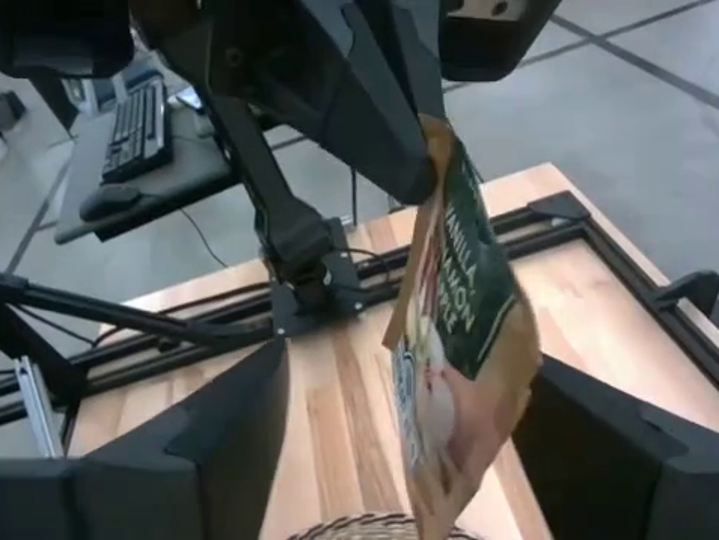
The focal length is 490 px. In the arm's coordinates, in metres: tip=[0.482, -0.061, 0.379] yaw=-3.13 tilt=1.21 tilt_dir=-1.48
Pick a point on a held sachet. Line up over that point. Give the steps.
Held sachet: pixel (458, 320)
Spot straight below the gripper: (398, 371)
Gap right in the picture ≈ 0.014 m
Gap up in the picture ≈ -0.006 m, ignoring height (the point only appears above the landing spot because of the viewpoint)
Picture right, in the arm's axes = (cos(yaw), sin(yaw)) = (cos(-3.13), sin(-3.13)) = (-1.000, -0.012)
Picture up, in the arm's axes = (-sin(yaw), cos(yaw)) = (0.012, -1.000)
Move = gap right × picture right + gap up × picture up = 0.014 × (-1.000, -0.012) + (-0.006) × (0.012, -1.000) = (-0.014, 0.006) m
New position = tip + move = (0.482, -0.061) + (-0.014, 0.006) = (0.468, -0.055) m
Distance to move = √((-0.014)² + 0.006²) = 0.015 m
Lined up already (within 0.02 m)? 0.015 < 0.02, so yes
